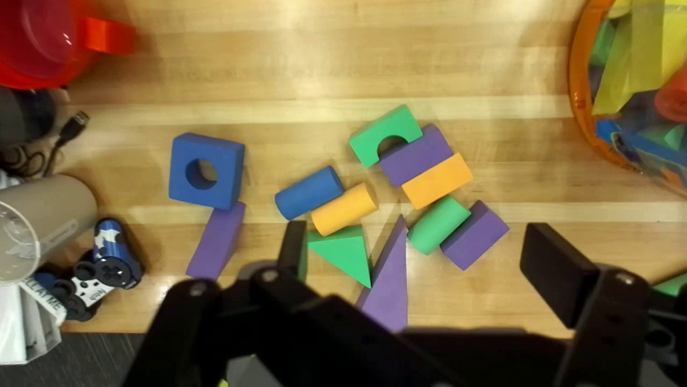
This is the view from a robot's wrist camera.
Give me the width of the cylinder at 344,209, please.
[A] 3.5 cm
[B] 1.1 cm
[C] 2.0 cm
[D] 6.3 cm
[A] 3.5 cm
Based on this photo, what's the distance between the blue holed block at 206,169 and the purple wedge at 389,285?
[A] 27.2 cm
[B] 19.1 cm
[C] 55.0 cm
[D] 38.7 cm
[A] 27.2 cm
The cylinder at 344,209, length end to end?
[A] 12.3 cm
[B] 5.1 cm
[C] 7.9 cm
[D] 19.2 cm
[C] 7.9 cm
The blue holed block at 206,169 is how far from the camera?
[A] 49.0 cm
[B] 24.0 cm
[A] 49.0 cm
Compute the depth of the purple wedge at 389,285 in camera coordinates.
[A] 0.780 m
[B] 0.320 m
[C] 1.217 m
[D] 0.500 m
[D] 0.500 m
